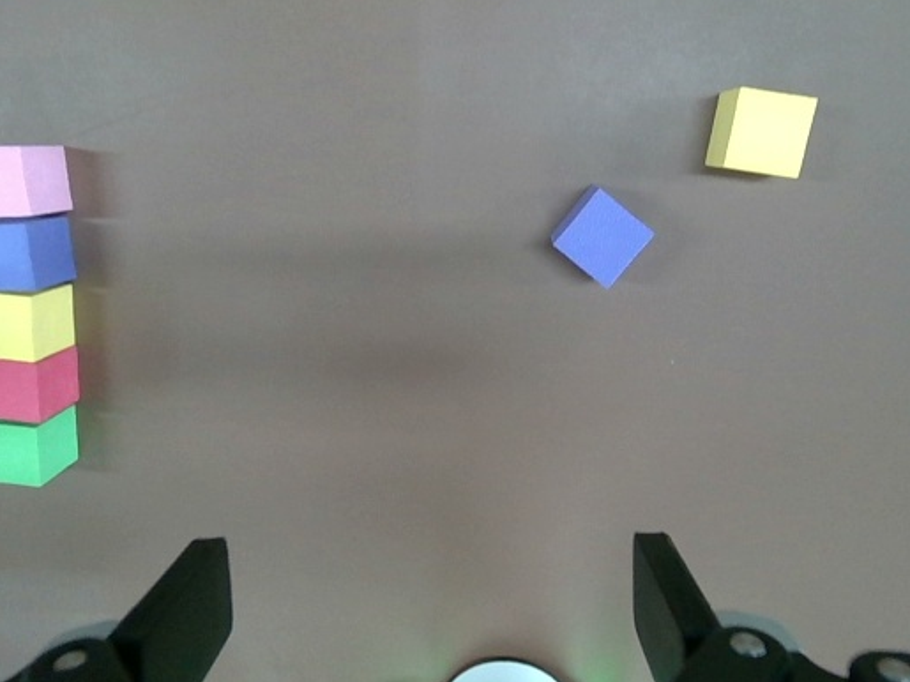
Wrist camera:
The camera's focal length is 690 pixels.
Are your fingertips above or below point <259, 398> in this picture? below
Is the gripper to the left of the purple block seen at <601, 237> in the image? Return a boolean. true
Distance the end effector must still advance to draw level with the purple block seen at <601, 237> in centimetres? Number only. 40.5
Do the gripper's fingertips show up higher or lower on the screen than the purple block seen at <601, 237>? lower
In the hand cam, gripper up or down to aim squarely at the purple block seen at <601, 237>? up
